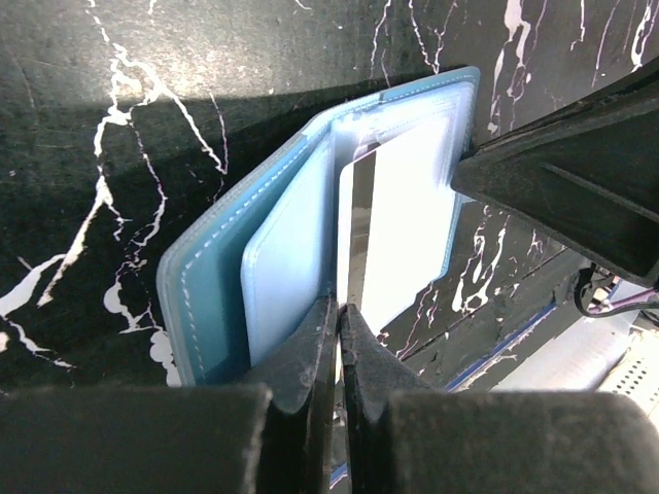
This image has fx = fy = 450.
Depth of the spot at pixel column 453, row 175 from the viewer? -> 174 mm
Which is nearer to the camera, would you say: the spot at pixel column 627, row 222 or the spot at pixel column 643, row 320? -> The spot at pixel column 627, row 222
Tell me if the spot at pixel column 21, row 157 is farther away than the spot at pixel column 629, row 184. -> No
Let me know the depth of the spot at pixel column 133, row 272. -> 126 mm
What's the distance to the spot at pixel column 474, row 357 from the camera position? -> 328 mm
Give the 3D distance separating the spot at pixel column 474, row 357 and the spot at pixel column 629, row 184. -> 214 mm
